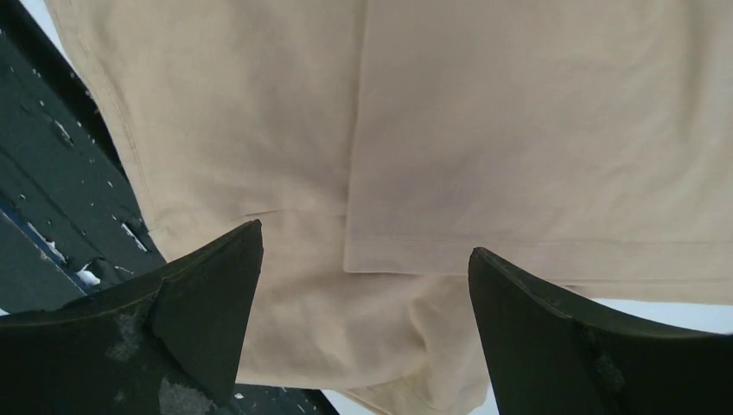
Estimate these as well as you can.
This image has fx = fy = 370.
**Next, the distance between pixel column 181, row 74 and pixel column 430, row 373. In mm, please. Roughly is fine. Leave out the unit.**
225

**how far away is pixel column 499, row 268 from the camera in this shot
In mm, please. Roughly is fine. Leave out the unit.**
114

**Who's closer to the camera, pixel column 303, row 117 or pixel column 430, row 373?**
pixel column 303, row 117

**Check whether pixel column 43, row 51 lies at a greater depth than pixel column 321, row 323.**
no

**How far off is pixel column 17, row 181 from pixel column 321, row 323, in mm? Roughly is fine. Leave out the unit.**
173

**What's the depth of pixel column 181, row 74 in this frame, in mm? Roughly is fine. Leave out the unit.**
172

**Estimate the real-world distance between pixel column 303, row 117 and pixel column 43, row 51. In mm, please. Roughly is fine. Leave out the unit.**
117

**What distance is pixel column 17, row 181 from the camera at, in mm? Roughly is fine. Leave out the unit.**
183

